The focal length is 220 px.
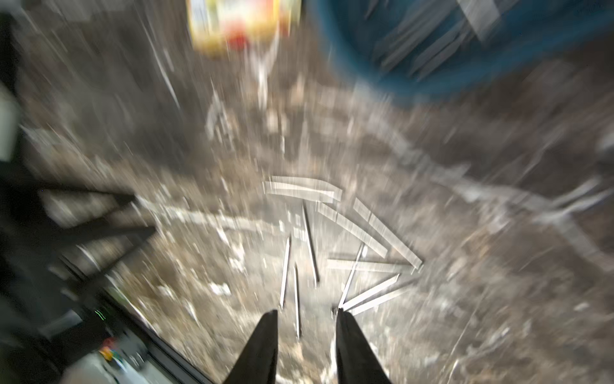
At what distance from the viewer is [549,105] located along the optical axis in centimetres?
12.9

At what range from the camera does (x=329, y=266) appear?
0.202 m

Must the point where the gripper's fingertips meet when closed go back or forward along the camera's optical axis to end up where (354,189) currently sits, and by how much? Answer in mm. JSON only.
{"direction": "forward", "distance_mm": 87}

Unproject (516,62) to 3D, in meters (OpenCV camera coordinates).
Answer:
(0.128, -0.076, 0.129)

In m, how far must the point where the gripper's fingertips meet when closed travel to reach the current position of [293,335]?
0.162

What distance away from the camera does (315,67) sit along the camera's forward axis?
0.584 feet

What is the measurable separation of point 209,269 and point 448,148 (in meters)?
0.272

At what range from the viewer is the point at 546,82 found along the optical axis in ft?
0.421

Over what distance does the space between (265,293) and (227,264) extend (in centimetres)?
5.6

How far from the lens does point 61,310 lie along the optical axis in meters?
0.152

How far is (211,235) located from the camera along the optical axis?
0.254 metres

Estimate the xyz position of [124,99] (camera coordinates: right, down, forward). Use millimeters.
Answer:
(-229, -116, 274)

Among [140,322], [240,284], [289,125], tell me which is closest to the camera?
[289,125]

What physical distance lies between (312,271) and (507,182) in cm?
16.2

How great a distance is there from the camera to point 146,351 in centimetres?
34.3

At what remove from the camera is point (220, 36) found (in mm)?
193

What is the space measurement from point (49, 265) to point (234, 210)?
0.134m

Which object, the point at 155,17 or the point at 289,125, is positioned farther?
the point at 155,17

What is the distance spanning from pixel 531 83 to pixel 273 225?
0.212 m

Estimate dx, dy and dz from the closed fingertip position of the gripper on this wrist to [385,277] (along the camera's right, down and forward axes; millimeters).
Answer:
(69, 14, 89)

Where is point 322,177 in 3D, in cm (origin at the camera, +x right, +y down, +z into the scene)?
(1.6, -1.6, 19.1)

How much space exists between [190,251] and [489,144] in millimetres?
312

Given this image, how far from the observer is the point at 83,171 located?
337 millimetres

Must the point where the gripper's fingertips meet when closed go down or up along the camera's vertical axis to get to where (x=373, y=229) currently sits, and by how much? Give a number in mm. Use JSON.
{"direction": "up", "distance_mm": 25}

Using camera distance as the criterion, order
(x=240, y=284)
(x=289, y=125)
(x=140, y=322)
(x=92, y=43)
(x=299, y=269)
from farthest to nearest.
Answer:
(x=140, y=322), (x=92, y=43), (x=240, y=284), (x=299, y=269), (x=289, y=125)

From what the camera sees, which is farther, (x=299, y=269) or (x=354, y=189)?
(x=299, y=269)

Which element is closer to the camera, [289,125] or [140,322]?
[289,125]
